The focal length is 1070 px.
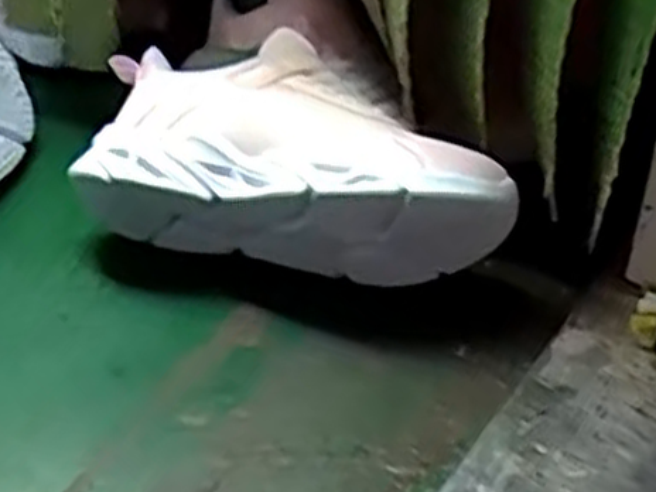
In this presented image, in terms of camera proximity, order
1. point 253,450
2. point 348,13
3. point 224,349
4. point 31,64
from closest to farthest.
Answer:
point 253,450, point 224,349, point 348,13, point 31,64

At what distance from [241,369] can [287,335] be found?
0.105ft

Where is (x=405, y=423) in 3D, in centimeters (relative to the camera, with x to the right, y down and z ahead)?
(3.7, 8.4, 50.3)

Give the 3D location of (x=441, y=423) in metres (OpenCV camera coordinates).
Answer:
(0.054, 0.084, 0.503)

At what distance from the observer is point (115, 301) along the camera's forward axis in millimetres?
573

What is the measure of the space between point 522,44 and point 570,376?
0.532 feet

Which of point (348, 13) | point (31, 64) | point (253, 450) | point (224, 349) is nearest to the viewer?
point (253, 450)

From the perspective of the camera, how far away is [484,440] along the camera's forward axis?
464mm

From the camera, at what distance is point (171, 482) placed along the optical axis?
1.576 feet

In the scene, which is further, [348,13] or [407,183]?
[348,13]

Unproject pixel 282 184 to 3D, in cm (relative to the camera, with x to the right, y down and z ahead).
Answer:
(-2.3, -3.0, 52.5)

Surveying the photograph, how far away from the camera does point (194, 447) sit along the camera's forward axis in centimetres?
49.6

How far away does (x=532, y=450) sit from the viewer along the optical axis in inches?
18.00

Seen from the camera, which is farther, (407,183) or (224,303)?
(224,303)

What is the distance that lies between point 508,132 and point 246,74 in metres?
0.142

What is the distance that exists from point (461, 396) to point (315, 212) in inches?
4.55

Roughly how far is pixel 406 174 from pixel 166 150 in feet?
0.419

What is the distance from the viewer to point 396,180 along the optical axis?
502 millimetres

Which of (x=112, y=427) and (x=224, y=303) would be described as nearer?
(x=112, y=427)

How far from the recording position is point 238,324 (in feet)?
1.829

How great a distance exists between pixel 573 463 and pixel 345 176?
0.558 feet

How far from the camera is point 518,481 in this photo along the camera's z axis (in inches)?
17.51

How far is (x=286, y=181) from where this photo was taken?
524 mm
